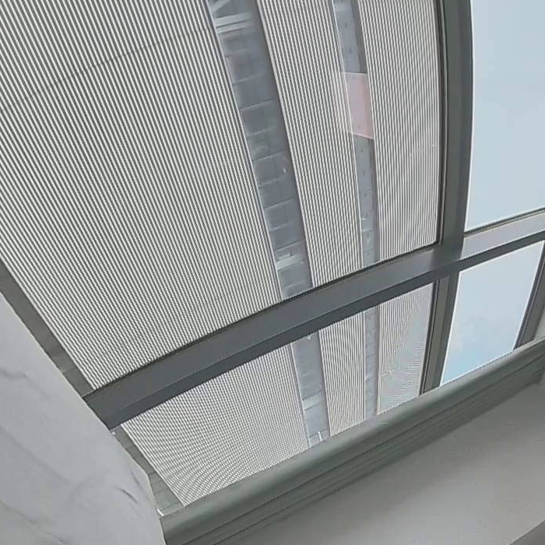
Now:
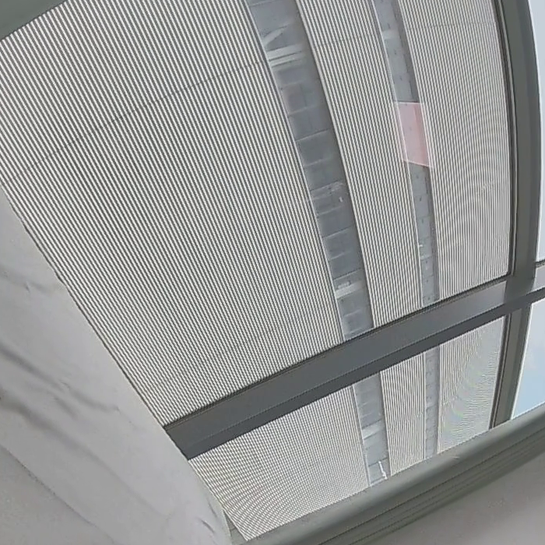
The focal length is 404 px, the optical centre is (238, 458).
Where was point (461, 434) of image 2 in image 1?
[394, 401]
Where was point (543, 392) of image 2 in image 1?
[473, 360]
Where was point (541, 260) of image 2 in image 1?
[470, 230]
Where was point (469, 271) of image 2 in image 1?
[396, 238]
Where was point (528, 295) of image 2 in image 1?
[456, 263]
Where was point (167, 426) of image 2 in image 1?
[95, 391]
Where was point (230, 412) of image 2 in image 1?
[151, 379]
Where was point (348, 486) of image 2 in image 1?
[277, 452]
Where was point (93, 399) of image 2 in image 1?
out of view
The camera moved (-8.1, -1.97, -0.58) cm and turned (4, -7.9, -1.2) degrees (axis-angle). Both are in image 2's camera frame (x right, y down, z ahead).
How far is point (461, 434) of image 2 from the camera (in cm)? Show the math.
Match in image 1: (394, 401)
Lens distortion: too large to triangulate
Estimated depth ≈ 202.9 cm
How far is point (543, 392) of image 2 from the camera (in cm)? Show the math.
Match in image 1: (473, 360)
Lens distortion: too large to triangulate
Estimated depth ≈ 206.3 cm
